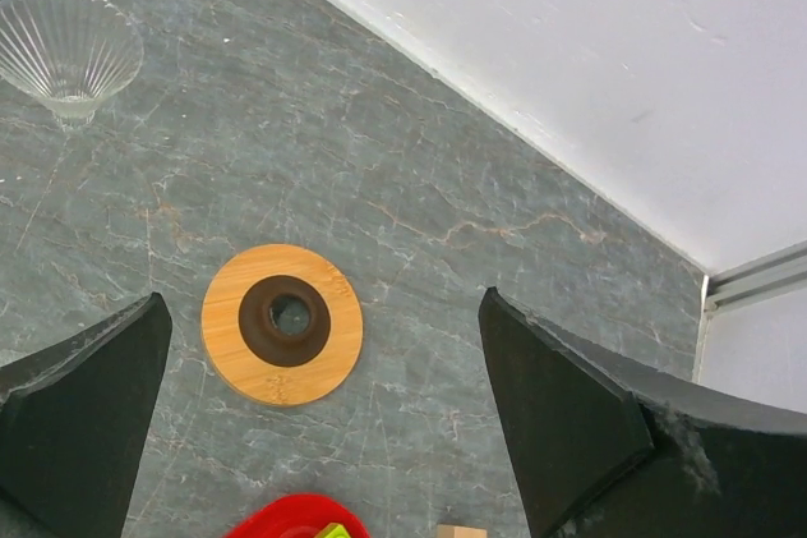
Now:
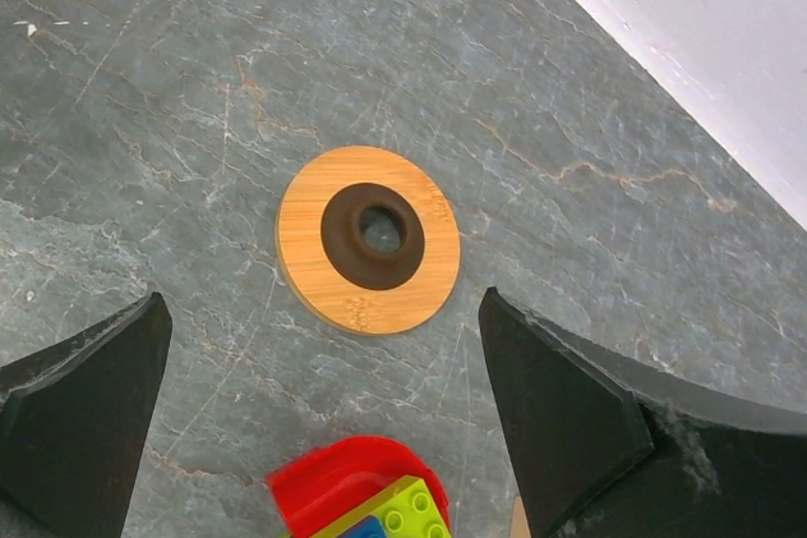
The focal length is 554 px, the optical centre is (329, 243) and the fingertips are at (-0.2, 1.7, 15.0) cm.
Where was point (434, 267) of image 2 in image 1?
[341, 338]
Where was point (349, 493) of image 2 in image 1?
out of view
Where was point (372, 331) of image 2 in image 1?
[293, 402]
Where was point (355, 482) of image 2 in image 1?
[291, 535]
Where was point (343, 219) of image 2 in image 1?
[256, 311]
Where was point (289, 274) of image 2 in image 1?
[216, 365]
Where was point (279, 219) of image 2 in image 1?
[202, 319]
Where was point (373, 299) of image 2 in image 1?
[290, 375]
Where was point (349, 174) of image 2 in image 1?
[258, 270]
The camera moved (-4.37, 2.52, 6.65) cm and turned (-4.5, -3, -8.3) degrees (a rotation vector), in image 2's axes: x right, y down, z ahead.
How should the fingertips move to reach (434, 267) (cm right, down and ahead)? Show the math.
Same point in image 1: (341, 338)
Lens distortion: small
Without the rotation = (341, 338) rotated by (4.5, 3, 8.3) degrees = (359, 297)
Disparity in x = 359 − 434 = -75 px
Pixels from centre = 359 − 329 = 30 px
Depth = (focal length × move right − pixels from centre × move ahead) ÷ disparity = (554 × (-4.37) − 30 × 6.65) ÷ (-75) = (-2420.98 − 199.5) ÷ (-75) = -2620.48 ÷ (-75) = 34.9 cm
Right of the camera = (x − centre x) × depth ÷ focal length = (434 − 329) × 34.9 ÷ 554 = 6.6 cm
Down from the camera = (y − centre y) × depth ÷ focal length = (267 − 243) × 34.9 ÷ 554 = 1.5 cm
Offset = (right, down, depth) − fingertips = (6.6, 1.5, 34.9) − (-0.2, 1.7, 15.0) = (6.8, -0.2, 19.9) cm
Would the fingertips close on that exact spot? no
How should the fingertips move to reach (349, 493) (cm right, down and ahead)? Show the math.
Same point in image 1: out of view, so can't triangulate
Estimated depth ≈ 27.5 cm
Right of the camera = (x − centre x) × depth ÷ focal length = (349 − 329) × 27.5 ÷ 554 = 1.0 cm
Down from the camera = (y − centre y) × depth ÷ focal length = (493 − 243) × 27.5 ÷ 554 = 12.4 cm
Offset = (right, down, depth) − fingertips = (1.0, 12.4, 27.5) − (-0.2, 1.7, 15.0) = (1.2, 10.7, 12.5) cm
Would the fingertips close on that exact spot? no
